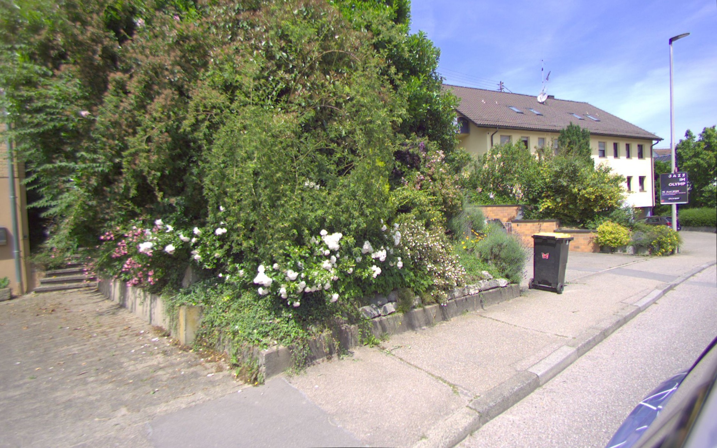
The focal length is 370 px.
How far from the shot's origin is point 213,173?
356cm

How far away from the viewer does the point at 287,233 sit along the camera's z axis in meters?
3.76

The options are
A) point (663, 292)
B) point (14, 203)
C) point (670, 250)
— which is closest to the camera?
point (663, 292)

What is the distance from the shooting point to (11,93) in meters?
5.59

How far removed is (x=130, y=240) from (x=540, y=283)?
682 centimetres

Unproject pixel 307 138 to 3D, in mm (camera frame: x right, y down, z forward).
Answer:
(-566, -963, 4553)

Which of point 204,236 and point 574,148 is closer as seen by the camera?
point 204,236

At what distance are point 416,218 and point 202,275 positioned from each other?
3.27 metres

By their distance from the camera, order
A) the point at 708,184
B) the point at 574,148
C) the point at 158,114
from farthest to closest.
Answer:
the point at 708,184 → the point at 574,148 → the point at 158,114

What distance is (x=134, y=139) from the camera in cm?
347

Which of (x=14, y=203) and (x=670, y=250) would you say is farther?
(x=670, y=250)

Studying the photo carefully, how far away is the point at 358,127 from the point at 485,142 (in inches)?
938

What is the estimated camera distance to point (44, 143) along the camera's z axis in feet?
20.0

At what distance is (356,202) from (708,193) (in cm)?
4054

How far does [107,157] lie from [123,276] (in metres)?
1.54

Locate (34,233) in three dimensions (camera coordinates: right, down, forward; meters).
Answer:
(-7.80, 0.33, 9.05)

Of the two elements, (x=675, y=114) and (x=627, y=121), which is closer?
(x=675, y=114)

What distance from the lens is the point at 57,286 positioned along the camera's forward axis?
26.9 feet

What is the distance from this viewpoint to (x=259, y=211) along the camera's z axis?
360 cm

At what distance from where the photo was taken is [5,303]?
7.57m

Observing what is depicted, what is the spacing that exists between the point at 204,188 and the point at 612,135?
36.0m

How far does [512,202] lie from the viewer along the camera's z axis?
20402 mm

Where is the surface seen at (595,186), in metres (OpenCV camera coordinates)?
(10.22, -1.34, 15.65)
